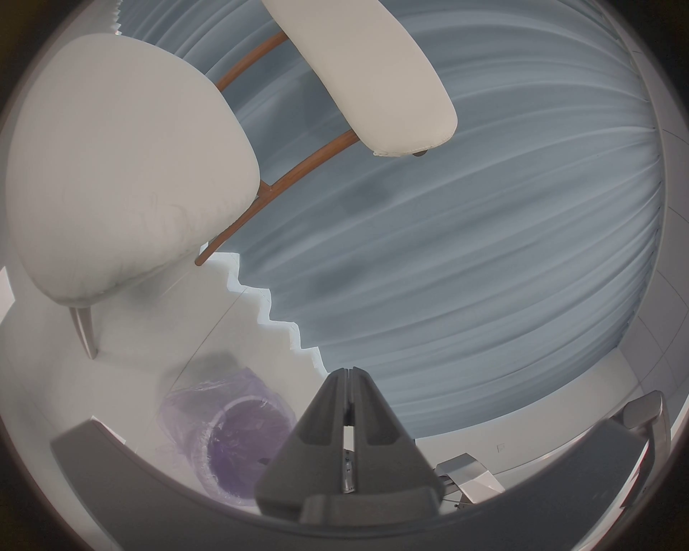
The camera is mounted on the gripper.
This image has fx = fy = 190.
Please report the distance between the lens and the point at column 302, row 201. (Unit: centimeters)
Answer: ~52.2 cm.
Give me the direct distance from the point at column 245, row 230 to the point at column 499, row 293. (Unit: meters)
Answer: ~0.949 m.
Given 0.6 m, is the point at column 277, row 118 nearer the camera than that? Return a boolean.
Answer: True
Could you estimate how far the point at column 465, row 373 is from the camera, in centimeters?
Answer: ~85.5 cm.
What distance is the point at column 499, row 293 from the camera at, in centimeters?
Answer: ~59.0 cm.
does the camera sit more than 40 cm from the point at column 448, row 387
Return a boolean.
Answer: True
